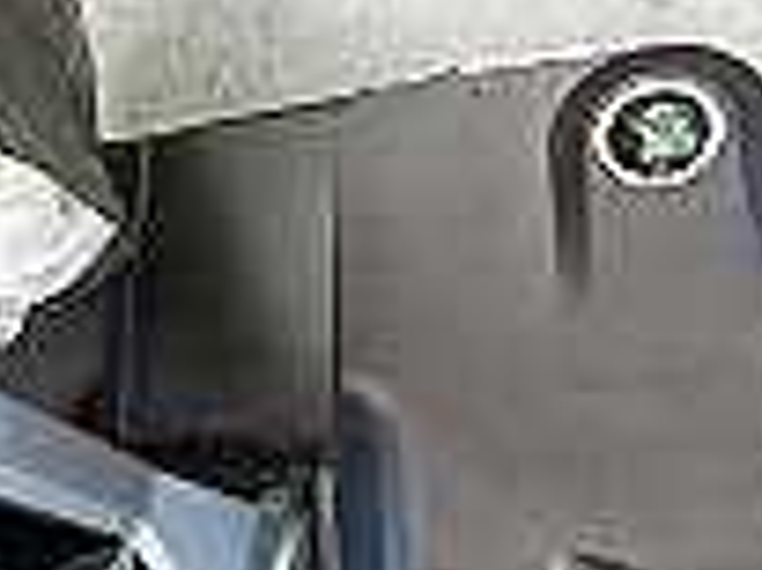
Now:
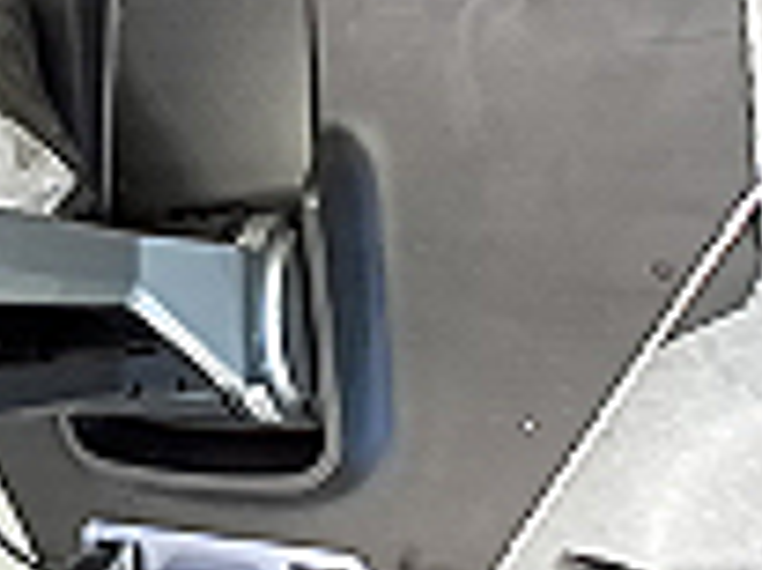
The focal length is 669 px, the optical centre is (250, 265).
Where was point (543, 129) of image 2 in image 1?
[581, 429]
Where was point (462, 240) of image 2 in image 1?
[490, 540]
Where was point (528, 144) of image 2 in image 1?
[564, 443]
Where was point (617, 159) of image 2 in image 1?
[664, 476]
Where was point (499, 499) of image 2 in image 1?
out of view
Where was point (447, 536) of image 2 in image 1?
out of view
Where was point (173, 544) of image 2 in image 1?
out of view
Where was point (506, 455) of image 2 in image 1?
out of view
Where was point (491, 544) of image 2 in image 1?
out of view
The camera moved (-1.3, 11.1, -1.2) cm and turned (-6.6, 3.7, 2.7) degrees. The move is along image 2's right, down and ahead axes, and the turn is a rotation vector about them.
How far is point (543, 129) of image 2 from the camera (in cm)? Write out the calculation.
In image 1: (581, 429)
Lens distortion: small
Corrected for the turn = (581, 429) rotated by (6.6, -3.7, -2.7) degrees = (528, 332)
Disparity in y = 332 - 129 = 203 px
Pixels from centre = 332 - 265 = 67 px
Depth = (focal length * move down - pixels from centre * move ahead) / disparity = (669 * 11.1 - 67 * (-1.2)) / 203 = (7425.9 - (-80.4)) / 203 = 7506.3 / 203 = 37.0 cm
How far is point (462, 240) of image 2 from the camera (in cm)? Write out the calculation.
In image 1: (490, 540)
Lens distortion: small
Corrected for the turn = (490, 540) rotated by (6.6, -3.7, -2.7) degrees = (444, 439)
Disparity in y = 439 - 240 = 199 px
Pixels from centre = 439 - 265 = 174 px
Depth = (focal length * move down - pixels from centre * move ahead) / disparity = (669 * 11.1 - 174 * (-1.2)) / 199 = (7425.9 - (-208.8)) / 199 = 7634.7 / 199 = 38.4 cm
